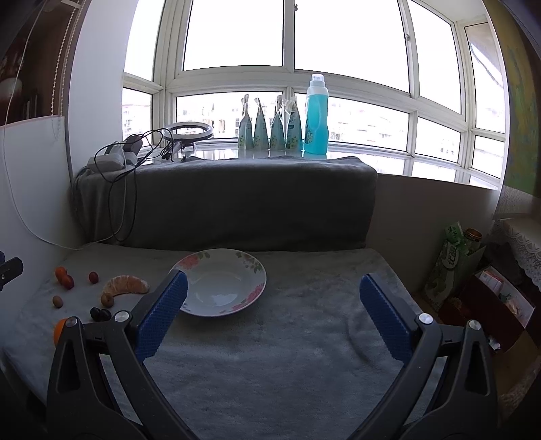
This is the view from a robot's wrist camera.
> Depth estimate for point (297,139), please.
Approximately 77.0 cm.
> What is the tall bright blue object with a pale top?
A bottle.
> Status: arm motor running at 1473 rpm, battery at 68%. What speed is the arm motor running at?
The arm motor is running at 1473 rpm.
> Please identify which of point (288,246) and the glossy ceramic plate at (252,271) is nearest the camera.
The glossy ceramic plate at (252,271).
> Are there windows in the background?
Yes, several large ones.
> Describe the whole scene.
A dark cloth covers a table in front of large, bright windows, and two gripper fingers reach in from the bottom of the view. A pale oval dish sits on the cloth, with several small food-like items to its left. Bottles stand on the ledge behind, along with some cables.
